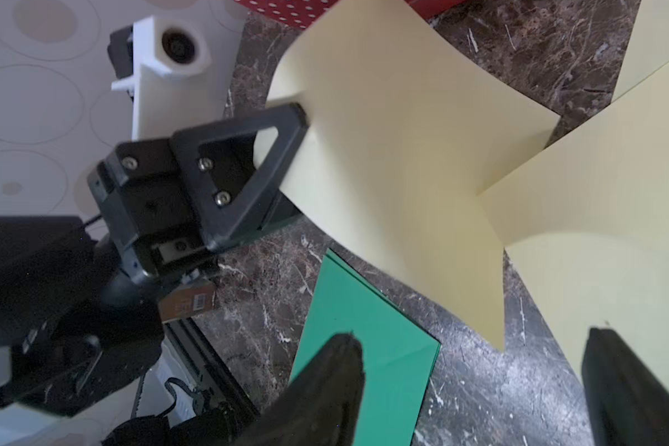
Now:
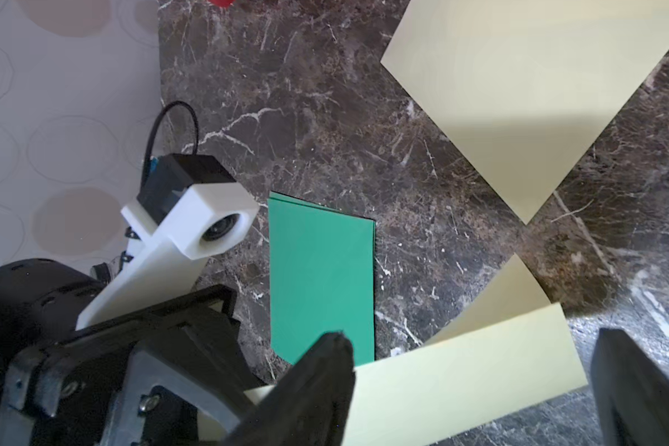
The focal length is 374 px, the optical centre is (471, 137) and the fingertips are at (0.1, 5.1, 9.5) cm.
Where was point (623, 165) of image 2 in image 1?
out of view
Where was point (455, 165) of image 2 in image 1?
[549, 342]
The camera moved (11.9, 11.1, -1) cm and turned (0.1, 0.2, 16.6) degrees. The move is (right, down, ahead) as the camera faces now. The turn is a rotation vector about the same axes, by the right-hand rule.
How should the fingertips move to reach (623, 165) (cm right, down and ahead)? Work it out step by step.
In image 1: out of view, so can't triangulate
Estimated depth ≈ 24.3 cm
Right of the camera = (x − centre x) × depth / focal length = (623 − 471) × 24.3 / 374 = 9.9 cm
Down from the camera = (y − centre y) × depth / focal length = (165 − 137) × 24.3 / 374 = 1.8 cm
Offset = (right, down, depth) − fingertips = (9.9, 1.8, 24.3) − (0.1, 5.1, 9.5) = (9.8, -3.3, 14.8) cm
Between the fingers? no
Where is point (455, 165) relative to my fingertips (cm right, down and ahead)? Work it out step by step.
In image 1: (549, 342)
Lens distortion: small
With the camera's turn undone = (549, 342) rotated by (-0.1, -0.2, -16.6) degrees = (603, 312)
Parallax in x = 603 − 455 = 148 px
Pixels from centre = 603 − 471 = 132 px
Depth = (focal length × move right − pixels from centre × move ahead) / parallax = (374 × 11.9 − 132 × (-1)) / 148 = (4450.6 − (-132)) / 148 = 4582.6 / 148 = 31.0 cm
Right of the camera = (x − centre x) × depth / focal length = (455 − 471) × 31.0 / 374 = -1.3 cm
Down from the camera = (y − centre y) × depth / focal length = (165 − 137) × 31.0 / 374 = 2.3 cm
Offset = (right, down, depth) − fingertips = (-1.3, 2.3, 31.0) − (0.1, 5.1, 9.5) = (-1.4, -2.8, 21.5) cm
Between the fingers? no
